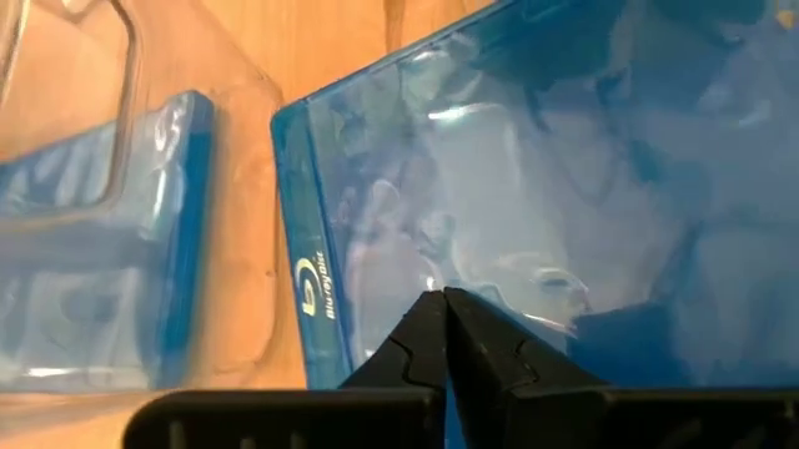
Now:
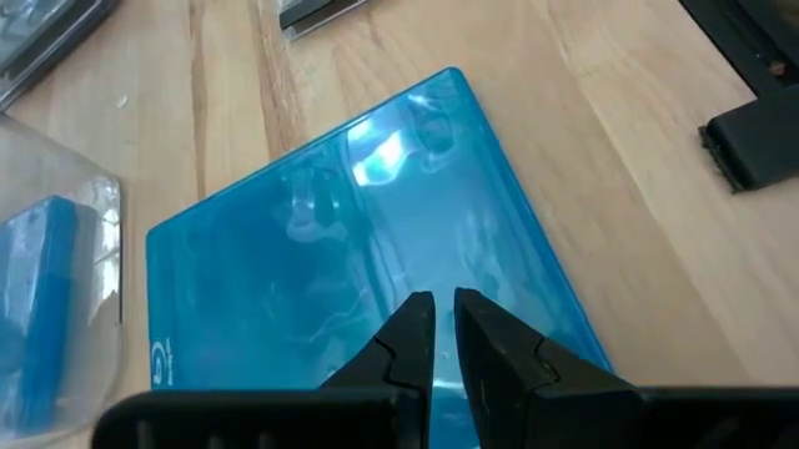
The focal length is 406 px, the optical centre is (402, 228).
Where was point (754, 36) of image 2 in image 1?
out of view
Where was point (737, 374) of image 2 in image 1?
out of view
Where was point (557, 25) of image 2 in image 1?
out of view
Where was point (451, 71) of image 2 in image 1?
out of view
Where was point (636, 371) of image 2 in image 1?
out of view
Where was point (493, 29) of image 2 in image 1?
out of view
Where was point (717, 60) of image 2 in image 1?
out of view
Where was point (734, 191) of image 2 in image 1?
out of view
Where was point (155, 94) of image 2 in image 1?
out of view
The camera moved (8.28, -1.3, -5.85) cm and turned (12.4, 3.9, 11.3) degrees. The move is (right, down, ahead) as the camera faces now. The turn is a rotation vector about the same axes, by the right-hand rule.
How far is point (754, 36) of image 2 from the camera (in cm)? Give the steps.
Match in image 1: out of view, so can't triangulate
Depth by eye: about 13.8 cm
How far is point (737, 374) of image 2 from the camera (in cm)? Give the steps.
Match in image 1: out of view, so can't triangulate
Depth by eye: about 11.1 cm
